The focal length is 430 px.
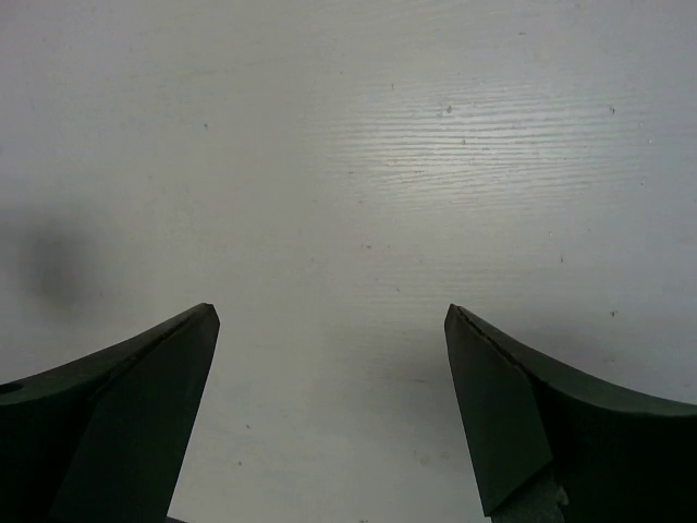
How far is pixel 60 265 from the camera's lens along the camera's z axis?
0.409 meters

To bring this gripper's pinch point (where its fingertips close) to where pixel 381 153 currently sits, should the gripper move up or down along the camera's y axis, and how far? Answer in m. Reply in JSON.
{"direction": "up", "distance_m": 0.093}

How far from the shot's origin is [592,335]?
24.7 cm

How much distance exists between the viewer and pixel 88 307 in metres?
0.400

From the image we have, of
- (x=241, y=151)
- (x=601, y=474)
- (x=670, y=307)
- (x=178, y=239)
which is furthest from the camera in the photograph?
(x=178, y=239)

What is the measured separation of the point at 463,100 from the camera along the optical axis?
26.2cm

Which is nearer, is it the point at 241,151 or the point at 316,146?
the point at 316,146

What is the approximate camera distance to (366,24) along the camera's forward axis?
28.0 centimetres

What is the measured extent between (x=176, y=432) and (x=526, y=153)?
0.234m

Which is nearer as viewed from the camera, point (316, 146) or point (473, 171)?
point (473, 171)

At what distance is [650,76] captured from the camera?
0.743 feet

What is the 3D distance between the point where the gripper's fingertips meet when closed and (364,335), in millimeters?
154

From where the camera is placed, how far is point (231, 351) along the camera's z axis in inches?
13.51

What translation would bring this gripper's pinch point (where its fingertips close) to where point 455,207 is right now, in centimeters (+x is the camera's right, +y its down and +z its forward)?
(7.4, -5.5, 12.0)

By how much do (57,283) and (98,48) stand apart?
222mm

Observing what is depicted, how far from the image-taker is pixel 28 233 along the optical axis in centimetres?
42.2

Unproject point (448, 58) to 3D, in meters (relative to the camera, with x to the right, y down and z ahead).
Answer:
(0.062, -0.130, 0.264)

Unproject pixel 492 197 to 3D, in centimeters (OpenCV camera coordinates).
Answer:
(8.8, -4.3, 26.1)

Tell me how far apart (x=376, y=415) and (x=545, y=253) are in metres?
0.157

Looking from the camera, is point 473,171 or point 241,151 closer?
point 473,171

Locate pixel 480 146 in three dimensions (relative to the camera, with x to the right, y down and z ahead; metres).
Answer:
(0.081, -0.075, 0.261)

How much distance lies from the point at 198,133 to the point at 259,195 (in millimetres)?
75

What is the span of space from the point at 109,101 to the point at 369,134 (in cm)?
24.5

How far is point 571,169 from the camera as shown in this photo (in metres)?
0.244

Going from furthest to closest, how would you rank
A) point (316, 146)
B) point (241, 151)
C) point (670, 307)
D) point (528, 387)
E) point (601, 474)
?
point (241, 151)
point (316, 146)
point (670, 307)
point (528, 387)
point (601, 474)

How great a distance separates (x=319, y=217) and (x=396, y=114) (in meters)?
0.087

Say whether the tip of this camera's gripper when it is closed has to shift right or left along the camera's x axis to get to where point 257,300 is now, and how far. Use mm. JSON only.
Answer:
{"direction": "left", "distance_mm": 64}
